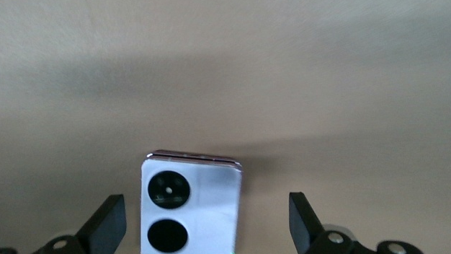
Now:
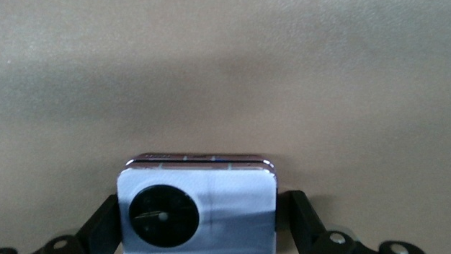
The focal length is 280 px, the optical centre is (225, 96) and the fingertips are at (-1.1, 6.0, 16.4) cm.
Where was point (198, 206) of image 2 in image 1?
[191, 186]
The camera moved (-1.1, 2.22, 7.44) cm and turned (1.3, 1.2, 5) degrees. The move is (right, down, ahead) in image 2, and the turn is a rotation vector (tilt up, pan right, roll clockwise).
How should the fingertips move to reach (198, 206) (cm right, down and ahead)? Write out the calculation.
Match in image 1: (191, 186)
Lens distortion: small
With the camera's turn undone = (191, 186) rotated by (-1.3, -1.2, -5) degrees = (193, 196)
Disparity in y = 196 - 206 = -10 px
Pixels from centre = 196 - 96 = 100 px
Depth = (focal length · move down - pixels from centre · move ahead) / disparity = (280 · 2.22 - 100 · 7.44) / (-10) = (621.6 - 744) / (-10) = -122.4 / (-10) = 12.2 cm
Right of the camera = (x - centre x) · depth / focal length = (198 - 225) · 12.2 / 280 = -1.2 cm
Down from the camera = (y - centre y) · depth / focal length = (206 - 96) · 12.2 / 280 = 4.8 cm
From the fingertips = (right, down, depth) - fingertips = (-1.2, 4.8, 12.2) - (-1.1, 6.0, 16.4) = (-0.1, -1.2, -4.2) cm
If I closed now, would that point be between the fingertips? maybe
